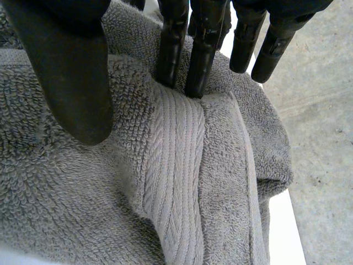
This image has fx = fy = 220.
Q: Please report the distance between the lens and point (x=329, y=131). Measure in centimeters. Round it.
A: 55 centimeters
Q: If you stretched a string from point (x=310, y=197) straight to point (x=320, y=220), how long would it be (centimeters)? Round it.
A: 5 centimeters
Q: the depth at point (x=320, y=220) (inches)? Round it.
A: 21 inches
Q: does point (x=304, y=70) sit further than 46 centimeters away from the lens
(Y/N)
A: Y
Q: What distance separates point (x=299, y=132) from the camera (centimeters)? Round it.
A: 59 centimeters
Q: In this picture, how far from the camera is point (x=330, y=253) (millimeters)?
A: 507 millimeters
